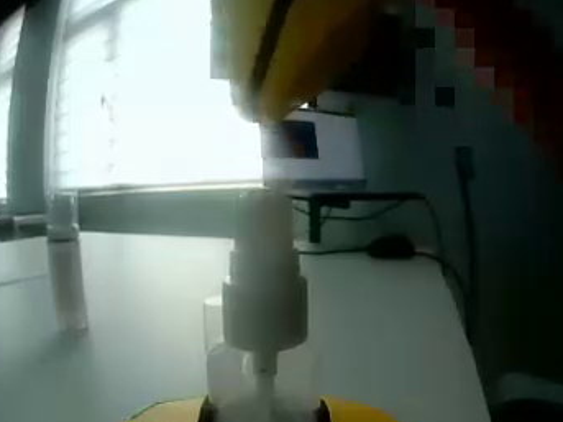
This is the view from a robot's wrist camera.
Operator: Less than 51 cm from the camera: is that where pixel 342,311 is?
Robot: Yes
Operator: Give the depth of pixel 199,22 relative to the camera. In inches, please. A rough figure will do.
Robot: 60 in from the camera.
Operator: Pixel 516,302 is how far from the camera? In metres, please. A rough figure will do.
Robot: Roughly 0.96 m from the viewpoint.
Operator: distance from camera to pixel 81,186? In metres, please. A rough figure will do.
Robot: About 1.84 m from the camera.
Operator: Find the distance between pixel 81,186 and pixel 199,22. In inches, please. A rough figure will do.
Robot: approx 46 in
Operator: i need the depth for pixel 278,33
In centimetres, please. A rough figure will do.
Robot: That's 9 cm.
